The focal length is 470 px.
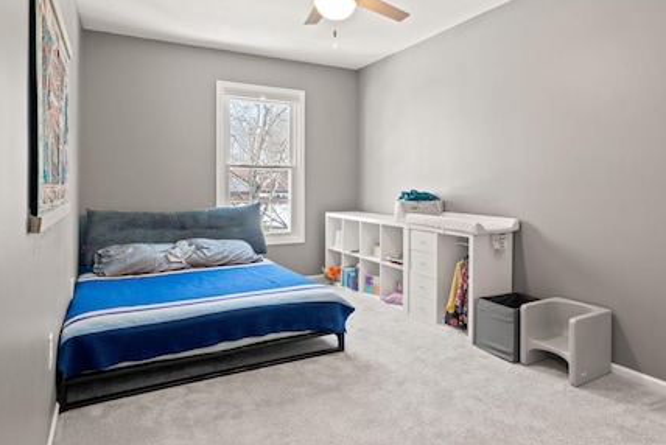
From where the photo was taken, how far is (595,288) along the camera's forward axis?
299cm

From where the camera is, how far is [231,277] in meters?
3.78

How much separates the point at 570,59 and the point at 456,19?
1211 mm

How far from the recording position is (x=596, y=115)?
291cm

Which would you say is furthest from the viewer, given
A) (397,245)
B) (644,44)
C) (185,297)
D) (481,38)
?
(397,245)

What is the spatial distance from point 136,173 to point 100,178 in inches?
12.0

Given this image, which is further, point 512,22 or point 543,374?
point 512,22

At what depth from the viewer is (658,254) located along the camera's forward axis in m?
2.60

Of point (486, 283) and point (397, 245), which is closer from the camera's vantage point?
point (486, 283)

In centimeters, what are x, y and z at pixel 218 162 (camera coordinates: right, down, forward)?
(-118, -64, 504)

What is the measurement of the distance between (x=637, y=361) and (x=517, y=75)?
213 cm

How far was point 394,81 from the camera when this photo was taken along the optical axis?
16.4 ft

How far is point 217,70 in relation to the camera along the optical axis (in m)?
4.96

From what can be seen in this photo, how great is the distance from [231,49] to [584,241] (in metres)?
3.84

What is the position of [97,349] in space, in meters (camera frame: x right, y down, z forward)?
(-1.26, 0.67, 2.71)

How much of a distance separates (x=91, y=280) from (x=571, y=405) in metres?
3.41

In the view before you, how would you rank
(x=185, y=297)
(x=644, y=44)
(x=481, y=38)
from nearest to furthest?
(x=644, y=44)
(x=185, y=297)
(x=481, y=38)

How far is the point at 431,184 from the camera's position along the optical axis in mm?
4512

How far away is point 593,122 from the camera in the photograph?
115 inches

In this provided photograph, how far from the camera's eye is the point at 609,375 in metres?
2.86

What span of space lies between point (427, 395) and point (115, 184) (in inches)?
138

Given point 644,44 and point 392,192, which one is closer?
point 644,44

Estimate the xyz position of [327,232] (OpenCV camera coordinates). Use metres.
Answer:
(-0.05, 0.10, 5.50)
